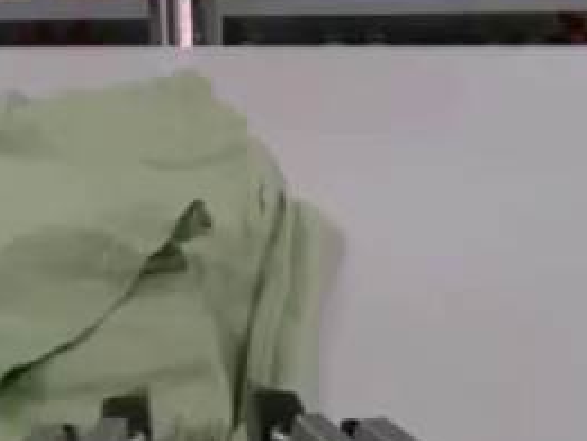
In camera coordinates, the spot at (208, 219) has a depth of 41 centimetres.
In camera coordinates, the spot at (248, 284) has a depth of 37 centimetres.
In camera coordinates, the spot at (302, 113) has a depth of 58 centimetres.
